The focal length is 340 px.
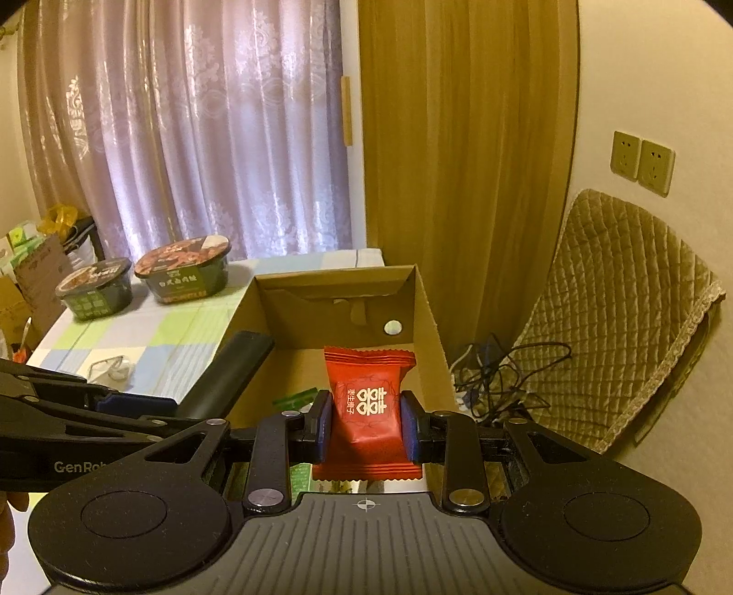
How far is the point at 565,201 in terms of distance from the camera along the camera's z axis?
2.354 ft

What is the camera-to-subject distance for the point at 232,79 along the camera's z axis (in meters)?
1.117

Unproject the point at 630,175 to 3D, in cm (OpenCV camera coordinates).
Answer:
(51.8, -26.9, 48.0)

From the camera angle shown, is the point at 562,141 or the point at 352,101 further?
the point at 352,101

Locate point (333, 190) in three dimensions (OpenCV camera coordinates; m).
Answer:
(-0.145, -0.551, 1.461)

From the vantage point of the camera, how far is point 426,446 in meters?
0.095

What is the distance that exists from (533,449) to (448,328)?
86.5cm

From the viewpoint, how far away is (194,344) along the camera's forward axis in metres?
0.513

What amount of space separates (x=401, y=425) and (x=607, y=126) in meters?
0.763

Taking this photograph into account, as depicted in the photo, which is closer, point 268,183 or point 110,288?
point 110,288

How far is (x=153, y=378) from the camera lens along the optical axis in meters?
0.450

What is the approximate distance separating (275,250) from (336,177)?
461mm

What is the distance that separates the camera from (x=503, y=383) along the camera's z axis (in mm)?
778

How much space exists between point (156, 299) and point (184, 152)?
3.298 ft

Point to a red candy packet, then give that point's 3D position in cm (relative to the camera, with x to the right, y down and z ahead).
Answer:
(370,408), at (0.2, 3.8, 13.1)

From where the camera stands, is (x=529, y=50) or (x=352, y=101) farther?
(x=352, y=101)

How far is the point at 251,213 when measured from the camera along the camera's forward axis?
150.3 cm

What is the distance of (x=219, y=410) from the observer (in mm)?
179
